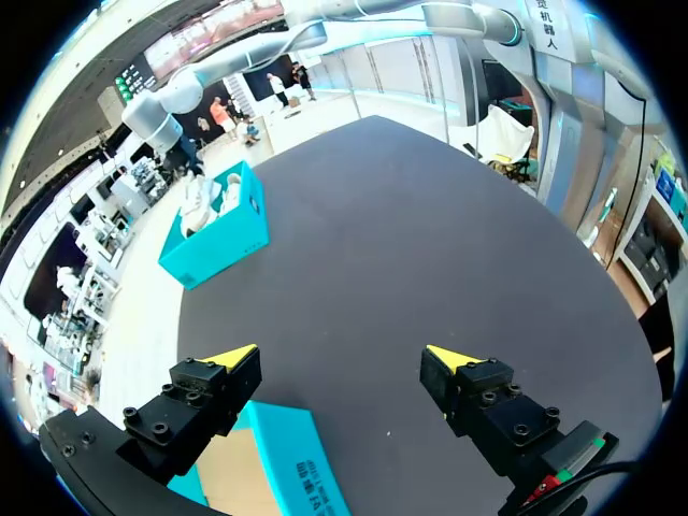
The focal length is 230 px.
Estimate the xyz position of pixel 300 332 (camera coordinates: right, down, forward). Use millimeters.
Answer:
(-73, 123, 386)

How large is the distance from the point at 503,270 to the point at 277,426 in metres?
0.42

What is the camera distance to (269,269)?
509 mm

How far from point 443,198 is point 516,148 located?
1.22 meters

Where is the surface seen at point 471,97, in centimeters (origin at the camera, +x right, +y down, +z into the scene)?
(109.6, -140.7, 130.2)

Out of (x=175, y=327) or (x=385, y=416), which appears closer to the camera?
(x=385, y=416)

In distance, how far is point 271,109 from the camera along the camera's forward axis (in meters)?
5.91

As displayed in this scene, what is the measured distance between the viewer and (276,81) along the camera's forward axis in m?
5.33

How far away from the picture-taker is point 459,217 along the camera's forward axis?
17.06 inches

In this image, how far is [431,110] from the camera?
9.368 ft

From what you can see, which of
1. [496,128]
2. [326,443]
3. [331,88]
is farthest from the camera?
[331,88]

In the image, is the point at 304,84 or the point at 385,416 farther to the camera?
the point at 304,84

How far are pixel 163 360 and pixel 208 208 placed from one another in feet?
6.08

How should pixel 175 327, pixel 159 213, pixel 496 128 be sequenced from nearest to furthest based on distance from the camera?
pixel 496 128, pixel 175 327, pixel 159 213

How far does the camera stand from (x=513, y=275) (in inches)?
12.61

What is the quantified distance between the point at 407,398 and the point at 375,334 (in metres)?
0.11

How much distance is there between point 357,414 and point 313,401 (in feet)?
0.24

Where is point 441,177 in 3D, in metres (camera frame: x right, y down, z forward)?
(0.263, -0.226, 0.531)

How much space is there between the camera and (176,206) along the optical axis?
3.78 metres

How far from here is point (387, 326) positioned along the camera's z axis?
0.35m

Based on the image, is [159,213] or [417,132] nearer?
[417,132]

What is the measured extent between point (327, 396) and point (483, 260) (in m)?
0.35

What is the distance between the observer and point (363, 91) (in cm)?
467.1
